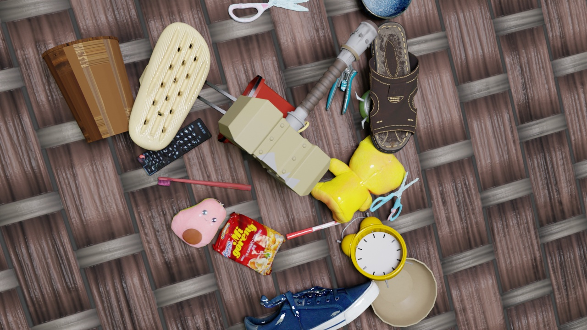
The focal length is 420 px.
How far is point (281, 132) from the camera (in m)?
0.702
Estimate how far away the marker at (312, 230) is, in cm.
91.1
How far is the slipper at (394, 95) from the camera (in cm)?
84.2
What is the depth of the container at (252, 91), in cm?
82.4
